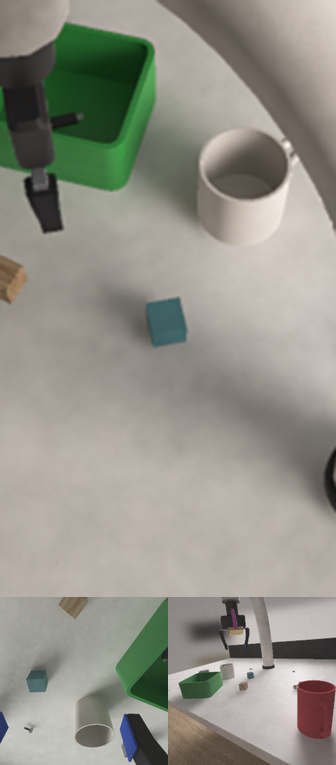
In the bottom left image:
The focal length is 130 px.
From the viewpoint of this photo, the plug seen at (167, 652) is 259 millimeters away.
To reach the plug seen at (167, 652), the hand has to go right.
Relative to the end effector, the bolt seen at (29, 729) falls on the left.
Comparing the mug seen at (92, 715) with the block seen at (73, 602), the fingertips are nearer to the block.
